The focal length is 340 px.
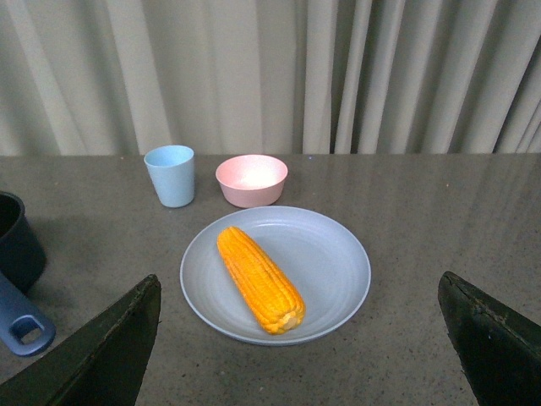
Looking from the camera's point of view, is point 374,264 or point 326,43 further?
point 326,43

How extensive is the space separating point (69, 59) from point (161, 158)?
0.911ft

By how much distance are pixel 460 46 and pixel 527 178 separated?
282 mm

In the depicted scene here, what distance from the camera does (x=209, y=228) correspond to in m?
0.458

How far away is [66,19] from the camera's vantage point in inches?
22.96

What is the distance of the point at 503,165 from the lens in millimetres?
687

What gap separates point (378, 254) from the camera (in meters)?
0.457

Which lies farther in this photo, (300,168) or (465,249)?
(300,168)

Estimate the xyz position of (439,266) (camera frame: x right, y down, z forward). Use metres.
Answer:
(0.219, 0.078, 0.436)

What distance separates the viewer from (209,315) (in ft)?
1.155

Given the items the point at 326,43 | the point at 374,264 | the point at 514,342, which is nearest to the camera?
the point at 514,342

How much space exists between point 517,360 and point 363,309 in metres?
0.322

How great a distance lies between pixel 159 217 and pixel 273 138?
11.88 inches

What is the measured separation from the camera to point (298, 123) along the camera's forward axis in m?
0.710

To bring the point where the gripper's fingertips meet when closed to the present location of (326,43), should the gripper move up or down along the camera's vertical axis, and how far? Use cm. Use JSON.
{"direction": "up", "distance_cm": 30.5}

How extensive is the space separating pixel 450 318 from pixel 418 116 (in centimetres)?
69.9

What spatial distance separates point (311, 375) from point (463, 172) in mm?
536

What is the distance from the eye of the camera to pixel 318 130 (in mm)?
685

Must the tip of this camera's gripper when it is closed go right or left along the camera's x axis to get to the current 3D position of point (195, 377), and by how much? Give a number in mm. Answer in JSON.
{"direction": "left", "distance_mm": 78}

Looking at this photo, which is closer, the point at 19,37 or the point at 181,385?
the point at 181,385

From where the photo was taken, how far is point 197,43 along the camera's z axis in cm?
61.9

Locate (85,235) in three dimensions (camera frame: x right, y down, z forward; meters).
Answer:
(-0.275, 0.042, 0.496)

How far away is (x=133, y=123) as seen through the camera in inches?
27.13

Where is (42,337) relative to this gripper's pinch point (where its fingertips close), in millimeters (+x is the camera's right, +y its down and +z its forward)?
(-181, 77, 153)

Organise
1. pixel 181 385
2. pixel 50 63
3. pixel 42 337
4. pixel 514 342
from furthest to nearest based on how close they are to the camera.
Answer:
pixel 50 63 → pixel 181 385 → pixel 42 337 → pixel 514 342

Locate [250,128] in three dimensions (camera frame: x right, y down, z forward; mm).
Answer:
(-41, -160, 684)

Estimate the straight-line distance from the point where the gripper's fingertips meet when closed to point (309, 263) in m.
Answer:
0.341
